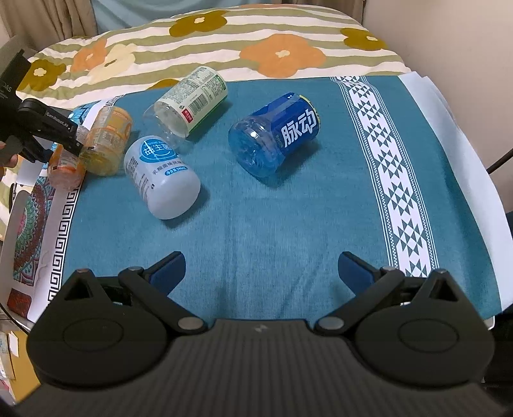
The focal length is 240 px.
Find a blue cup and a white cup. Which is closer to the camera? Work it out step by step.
Blue cup: pixel (275, 135), depth ≈ 22.2 cm
White cup: pixel (160, 179), depth ≈ 20.1 cm
Depths: 20.1 < 22.2
Closer to the camera: white cup
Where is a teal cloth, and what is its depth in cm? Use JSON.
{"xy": [288, 224], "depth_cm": 24.3}
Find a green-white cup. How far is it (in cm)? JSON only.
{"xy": [192, 96], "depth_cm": 26.1}
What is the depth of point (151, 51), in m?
0.747
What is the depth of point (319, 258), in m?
0.226
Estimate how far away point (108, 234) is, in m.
0.242
